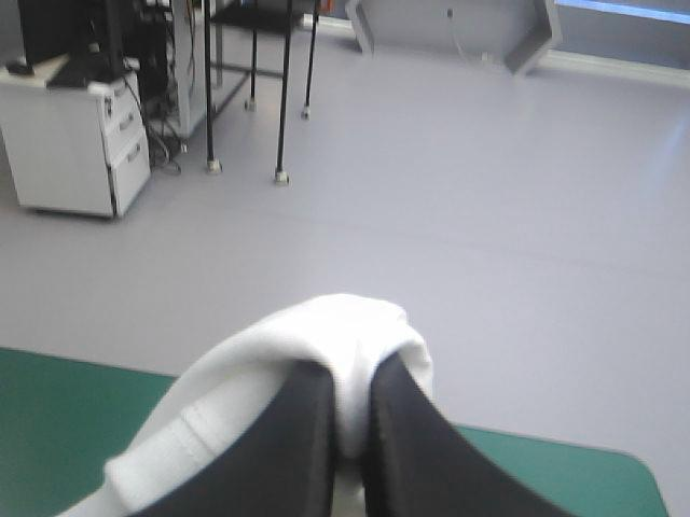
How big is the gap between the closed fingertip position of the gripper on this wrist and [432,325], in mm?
1808

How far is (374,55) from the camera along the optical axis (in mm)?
4494

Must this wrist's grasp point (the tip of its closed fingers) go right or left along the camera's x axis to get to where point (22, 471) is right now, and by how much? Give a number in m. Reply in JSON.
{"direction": "left", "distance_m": 0.342}

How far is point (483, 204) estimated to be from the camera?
2.636 m

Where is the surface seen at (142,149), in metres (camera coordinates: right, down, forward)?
(-0.906, -0.381, 2.413)

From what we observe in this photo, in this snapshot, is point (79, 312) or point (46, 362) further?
point (79, 312)

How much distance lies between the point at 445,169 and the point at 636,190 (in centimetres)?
104.6

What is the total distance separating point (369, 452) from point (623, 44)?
17.426ft

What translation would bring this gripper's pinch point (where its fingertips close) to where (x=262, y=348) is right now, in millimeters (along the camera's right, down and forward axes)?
(-17, -10, -18)

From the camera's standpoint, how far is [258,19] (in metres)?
2.419

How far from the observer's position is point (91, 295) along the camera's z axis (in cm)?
186.4

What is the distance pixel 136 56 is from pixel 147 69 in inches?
5.04

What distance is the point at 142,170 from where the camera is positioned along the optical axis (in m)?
2.452

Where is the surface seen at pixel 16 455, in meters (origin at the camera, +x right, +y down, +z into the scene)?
(-0.355, 0.241, 0.582)

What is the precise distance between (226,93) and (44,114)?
1.250 m

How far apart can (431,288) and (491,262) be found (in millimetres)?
342

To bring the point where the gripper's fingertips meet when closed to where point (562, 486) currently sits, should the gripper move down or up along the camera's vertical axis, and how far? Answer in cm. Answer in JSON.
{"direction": "down", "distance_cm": 26.9}

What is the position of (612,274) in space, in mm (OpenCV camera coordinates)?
(1128, 170, 2253)

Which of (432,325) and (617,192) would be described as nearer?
(432,325)

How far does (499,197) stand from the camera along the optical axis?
106.42 inches

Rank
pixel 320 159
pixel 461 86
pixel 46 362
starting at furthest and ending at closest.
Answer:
1. pixel 461 86
2. pixel 320 159
3. pixel 46 362

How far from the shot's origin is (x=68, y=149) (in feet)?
6.750

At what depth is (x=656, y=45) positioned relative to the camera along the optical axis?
178.40 inches

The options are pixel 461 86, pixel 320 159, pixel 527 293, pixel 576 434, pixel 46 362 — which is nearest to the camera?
pixel 46 362

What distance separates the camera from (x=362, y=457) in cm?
10.3

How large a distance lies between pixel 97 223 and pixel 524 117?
2.786 meters

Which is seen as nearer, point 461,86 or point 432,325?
point 432,325
